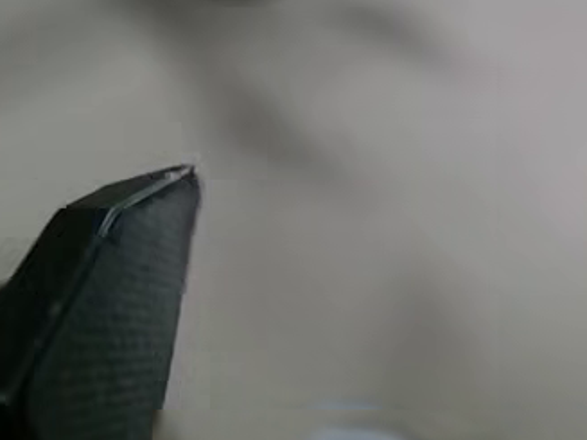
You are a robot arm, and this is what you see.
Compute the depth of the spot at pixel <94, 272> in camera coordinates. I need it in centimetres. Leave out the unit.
7.1

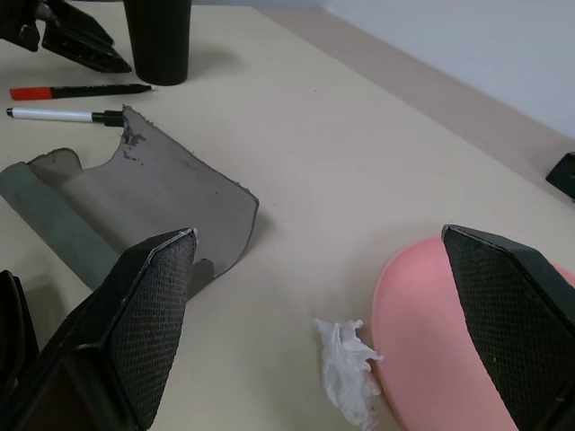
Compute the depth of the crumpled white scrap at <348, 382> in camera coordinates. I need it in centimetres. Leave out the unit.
19.8

